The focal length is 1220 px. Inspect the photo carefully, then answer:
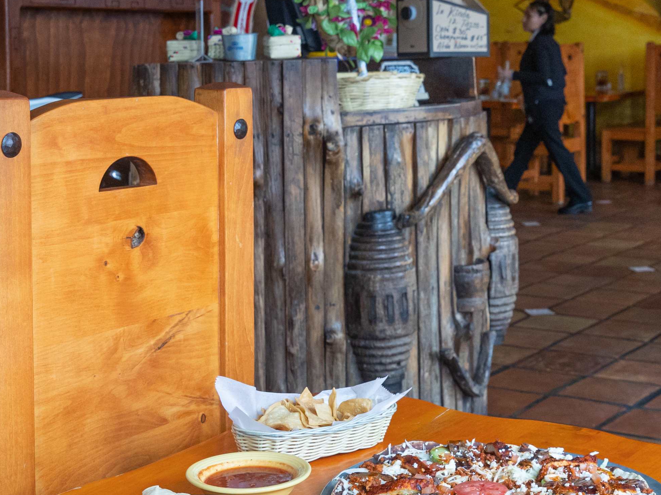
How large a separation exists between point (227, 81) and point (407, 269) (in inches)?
49.1

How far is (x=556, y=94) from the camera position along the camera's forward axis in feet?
28.4

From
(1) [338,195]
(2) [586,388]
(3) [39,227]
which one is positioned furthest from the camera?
(2) [586,388]

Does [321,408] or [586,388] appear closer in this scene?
[321,408]

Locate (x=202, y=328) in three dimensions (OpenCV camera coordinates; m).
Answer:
(-0.17, 0.11, 1.68)

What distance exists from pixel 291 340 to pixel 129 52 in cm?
226

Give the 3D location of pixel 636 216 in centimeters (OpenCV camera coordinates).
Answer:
(221, -23, 877)

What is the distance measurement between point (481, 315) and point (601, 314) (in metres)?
2.20

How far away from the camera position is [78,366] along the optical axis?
150 cm

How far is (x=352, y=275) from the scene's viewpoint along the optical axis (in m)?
3.16

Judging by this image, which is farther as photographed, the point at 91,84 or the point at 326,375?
the point at 91,84

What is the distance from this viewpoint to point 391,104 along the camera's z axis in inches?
128

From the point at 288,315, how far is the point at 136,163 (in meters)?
1.59

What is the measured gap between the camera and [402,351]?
3.24 meters

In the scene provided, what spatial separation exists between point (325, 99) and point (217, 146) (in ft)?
4.64

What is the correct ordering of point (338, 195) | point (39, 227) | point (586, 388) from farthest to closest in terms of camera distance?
point (586, 388) → point (338, 195) → point (39, 227)

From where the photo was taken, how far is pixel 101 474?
155 centimetres

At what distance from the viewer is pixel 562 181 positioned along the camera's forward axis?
9.86 meters

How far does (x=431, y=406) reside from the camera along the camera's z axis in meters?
1.67

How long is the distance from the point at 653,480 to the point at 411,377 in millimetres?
2060

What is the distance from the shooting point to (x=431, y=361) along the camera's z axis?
3449mm

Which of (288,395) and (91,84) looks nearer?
(288,395)

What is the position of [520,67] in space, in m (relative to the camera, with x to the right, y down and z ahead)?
(1.40, -1.33, 9.06)
